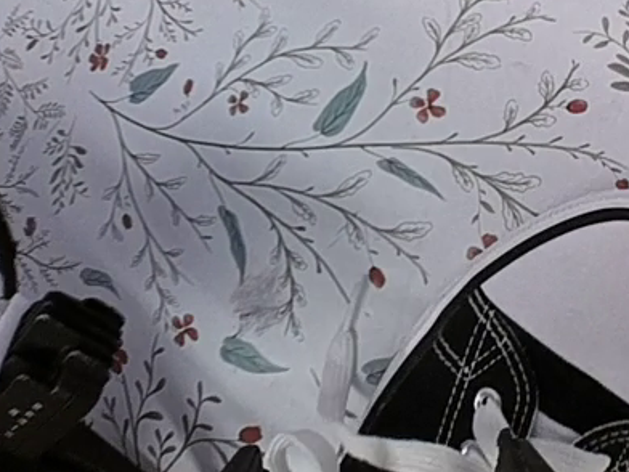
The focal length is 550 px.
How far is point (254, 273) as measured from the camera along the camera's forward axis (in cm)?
22.6

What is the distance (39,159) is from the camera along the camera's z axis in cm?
29.7

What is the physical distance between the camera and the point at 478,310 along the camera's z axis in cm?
15.4

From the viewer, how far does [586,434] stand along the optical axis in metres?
0.129

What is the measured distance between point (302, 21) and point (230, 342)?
0.144 meters

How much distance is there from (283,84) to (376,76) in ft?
0.140

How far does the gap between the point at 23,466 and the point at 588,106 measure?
0.794ft

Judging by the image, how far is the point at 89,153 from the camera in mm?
278

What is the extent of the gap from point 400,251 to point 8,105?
0.921 feet

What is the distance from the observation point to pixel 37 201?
0.955 ft

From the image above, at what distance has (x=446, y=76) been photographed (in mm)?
204

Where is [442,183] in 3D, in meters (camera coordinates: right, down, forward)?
(0.047, -0.019, 0.199)

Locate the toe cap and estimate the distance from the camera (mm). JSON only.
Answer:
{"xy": [599, 305], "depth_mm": 135}

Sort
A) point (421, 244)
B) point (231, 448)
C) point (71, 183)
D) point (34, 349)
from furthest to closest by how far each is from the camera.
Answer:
1. point (71, 183)
2. point (231, 448)
3. point (421, 244)
4. point (34, 349)

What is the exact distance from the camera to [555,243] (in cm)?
14.4

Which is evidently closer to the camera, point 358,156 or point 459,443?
point 459,443

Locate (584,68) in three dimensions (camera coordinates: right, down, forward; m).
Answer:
(0.101, -0.062, 0.182)

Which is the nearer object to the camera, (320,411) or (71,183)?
(320,411)
